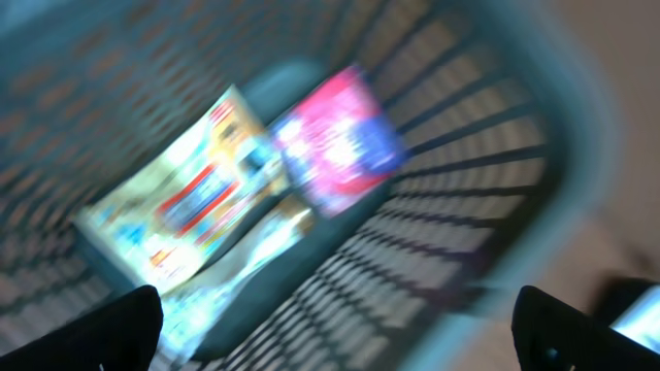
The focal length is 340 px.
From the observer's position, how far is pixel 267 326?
37.3cm

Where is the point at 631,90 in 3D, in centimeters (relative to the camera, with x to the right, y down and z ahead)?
(37.5, -12.0, 41.4)

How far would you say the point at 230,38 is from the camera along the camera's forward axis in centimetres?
28.9

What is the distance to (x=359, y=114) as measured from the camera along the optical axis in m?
0.380

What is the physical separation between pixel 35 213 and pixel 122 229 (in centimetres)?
7.3

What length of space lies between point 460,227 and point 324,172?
16.2 cm

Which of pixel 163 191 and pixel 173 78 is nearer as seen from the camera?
pixel 173 78

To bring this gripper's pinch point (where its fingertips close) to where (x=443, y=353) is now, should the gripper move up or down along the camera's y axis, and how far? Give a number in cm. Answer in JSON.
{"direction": "down", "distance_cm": 6.7}

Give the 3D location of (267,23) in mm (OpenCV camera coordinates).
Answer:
(-61, -155, 317)

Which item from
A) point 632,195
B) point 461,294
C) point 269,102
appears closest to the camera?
point 461,294

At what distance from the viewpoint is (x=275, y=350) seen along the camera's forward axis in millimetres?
314

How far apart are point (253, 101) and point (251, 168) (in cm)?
9.3

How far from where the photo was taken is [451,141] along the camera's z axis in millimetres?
350

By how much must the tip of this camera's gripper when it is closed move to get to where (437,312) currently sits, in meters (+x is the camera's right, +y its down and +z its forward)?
(0.069, 0.047, 0.118)

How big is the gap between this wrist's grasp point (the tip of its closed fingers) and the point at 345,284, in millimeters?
238

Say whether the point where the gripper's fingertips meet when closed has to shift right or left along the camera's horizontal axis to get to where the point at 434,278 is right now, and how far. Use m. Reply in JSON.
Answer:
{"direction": "right", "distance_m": 0.076}

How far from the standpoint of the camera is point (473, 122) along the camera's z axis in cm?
31.0

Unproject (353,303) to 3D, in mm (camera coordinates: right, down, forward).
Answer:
(18, 99, 284)

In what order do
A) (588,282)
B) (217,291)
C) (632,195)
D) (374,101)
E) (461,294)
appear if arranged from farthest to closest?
(588,282), (632,195), (374,101), (217,291), (461,294)

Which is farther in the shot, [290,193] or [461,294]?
[290,193]

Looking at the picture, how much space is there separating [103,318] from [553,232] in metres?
0.233

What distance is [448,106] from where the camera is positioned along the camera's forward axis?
0.321m

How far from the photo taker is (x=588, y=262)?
22.24 inches

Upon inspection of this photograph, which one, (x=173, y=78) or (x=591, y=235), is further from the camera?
(x=591, y=235)

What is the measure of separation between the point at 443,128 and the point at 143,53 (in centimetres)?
27.3

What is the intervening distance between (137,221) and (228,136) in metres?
0.131

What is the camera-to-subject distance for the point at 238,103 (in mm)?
388
